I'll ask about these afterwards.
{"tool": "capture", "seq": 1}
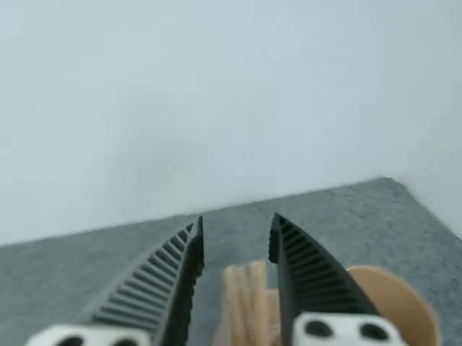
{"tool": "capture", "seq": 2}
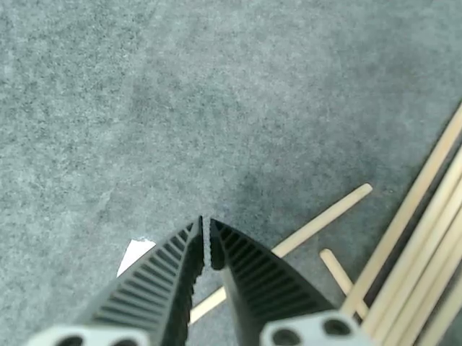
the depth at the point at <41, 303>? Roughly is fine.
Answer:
Roughly 0.16 m.
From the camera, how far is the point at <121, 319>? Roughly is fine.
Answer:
Roughly 0.08 m.
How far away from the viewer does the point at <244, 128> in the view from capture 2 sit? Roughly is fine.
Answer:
Roughly 0.16 m.
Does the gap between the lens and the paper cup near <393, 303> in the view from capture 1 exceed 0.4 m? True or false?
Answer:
False.
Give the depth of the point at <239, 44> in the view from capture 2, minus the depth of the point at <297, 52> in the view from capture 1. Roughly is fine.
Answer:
-0.25 m.
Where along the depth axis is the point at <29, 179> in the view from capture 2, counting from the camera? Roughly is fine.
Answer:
Roughly 0.16 m.
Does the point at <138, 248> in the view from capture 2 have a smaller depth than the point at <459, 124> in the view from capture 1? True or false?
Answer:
True.
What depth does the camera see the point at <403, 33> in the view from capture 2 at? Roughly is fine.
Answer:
Roughly 0.16 m.
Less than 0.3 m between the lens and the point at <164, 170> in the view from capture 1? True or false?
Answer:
False.
